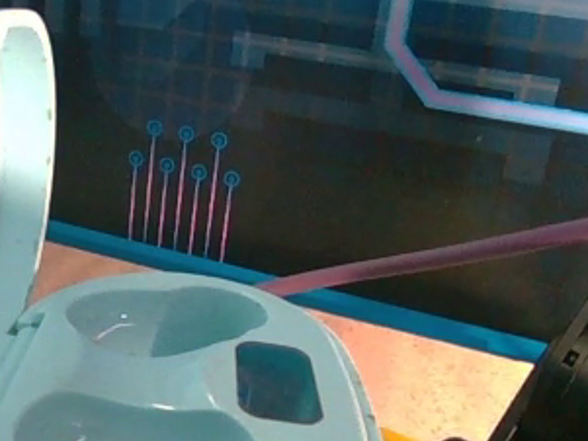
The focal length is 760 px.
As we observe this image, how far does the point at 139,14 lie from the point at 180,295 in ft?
2.360

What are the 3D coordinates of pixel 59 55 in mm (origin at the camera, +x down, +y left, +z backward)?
(-181, 256, -801)

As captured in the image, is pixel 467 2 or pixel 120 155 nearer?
pixel 467 2

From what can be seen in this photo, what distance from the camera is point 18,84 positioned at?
0.087 meters

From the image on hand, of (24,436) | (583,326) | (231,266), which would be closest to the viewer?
(24,436)

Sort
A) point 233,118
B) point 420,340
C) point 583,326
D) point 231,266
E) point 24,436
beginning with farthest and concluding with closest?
point 231,266, point 233,118, point 420,340, point 583,326, point 24,436

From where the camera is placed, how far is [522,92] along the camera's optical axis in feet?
2.341

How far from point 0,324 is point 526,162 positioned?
689mm

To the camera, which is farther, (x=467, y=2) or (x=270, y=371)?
(x=467, y=2)

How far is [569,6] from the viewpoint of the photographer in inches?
26.88

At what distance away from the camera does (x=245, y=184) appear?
802 millimetres

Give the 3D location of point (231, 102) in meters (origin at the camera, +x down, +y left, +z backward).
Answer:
(-0.121, 0.065, -0.775)

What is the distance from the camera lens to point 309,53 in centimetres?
74.1

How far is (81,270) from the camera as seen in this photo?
0.748m

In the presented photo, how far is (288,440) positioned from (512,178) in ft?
2.290

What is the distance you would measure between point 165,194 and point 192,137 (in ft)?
0.243

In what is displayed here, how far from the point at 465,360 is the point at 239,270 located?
24.9cm

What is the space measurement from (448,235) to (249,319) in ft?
2.263

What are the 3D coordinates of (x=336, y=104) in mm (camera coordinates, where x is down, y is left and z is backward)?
(-113, -39, -752)

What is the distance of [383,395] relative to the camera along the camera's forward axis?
63.8cm

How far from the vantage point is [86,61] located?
0.797m

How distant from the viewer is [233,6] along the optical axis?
743 millimetres

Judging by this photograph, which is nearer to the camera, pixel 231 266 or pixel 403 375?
pixel 403 375
